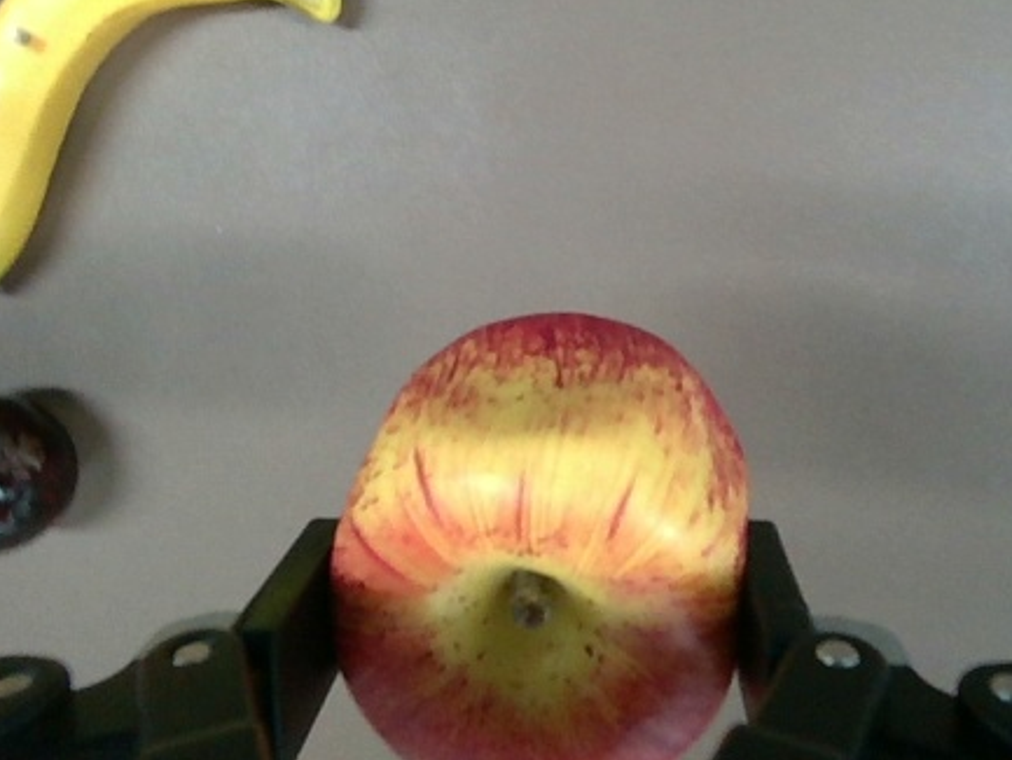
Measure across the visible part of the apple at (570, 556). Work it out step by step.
Physical size ≈ 6.1 cm
Edge pixels: (333, 556), (744, 556)
Size in pixels = 744 - 333 = 411 px
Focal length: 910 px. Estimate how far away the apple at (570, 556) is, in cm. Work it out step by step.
Distance from the camera = focal length × physical size / size in pixels = 910 × 6.1 / 411 = 13.5 cm
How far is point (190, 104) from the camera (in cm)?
36.3
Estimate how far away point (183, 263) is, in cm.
36.9
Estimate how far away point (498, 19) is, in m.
0.359
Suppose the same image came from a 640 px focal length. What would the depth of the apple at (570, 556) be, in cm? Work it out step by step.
Distance from the camera = focal length × physical size / size in pixels = 640 × 6.1 / 411 = 9.5 cm
